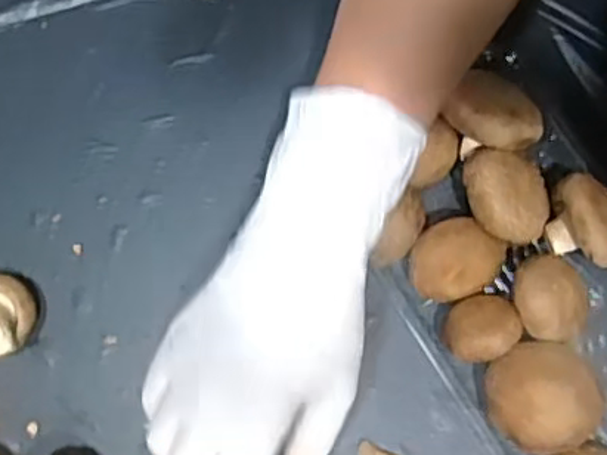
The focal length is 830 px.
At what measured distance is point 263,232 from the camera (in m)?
0.343

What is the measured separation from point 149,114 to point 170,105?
0.012 m

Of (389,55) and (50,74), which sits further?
(50,74)

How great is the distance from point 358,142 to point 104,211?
172 mm

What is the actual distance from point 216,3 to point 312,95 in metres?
0.147

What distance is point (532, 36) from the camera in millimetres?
446

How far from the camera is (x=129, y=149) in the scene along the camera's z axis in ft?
1.480

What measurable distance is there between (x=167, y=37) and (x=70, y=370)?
0.186m

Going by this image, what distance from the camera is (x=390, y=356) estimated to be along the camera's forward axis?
426 millimetres

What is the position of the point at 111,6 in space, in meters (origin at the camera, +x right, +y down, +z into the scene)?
(-0.106, -0.122, 0.462)

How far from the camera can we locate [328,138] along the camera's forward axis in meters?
0.336

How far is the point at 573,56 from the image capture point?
446mm

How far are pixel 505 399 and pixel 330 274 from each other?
116mm

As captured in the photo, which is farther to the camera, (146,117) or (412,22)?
(146,117)

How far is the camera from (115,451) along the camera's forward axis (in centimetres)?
42.6

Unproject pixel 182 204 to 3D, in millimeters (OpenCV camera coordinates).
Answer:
(-65, -12, 445)

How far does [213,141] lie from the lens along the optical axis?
17.70 inches

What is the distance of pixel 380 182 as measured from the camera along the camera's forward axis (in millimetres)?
339

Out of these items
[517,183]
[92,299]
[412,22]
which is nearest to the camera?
[412,22]

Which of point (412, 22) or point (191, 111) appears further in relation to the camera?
point (191, 111)

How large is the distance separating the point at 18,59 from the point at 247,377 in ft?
0.794

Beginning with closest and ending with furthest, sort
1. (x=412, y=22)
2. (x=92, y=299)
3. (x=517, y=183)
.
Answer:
1. (x=412, y=22)
2. (x=517, y=183)
3. (x=92, y=299)

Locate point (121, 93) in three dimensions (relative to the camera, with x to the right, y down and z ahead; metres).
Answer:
(-0.099, -0.073, 0.456)
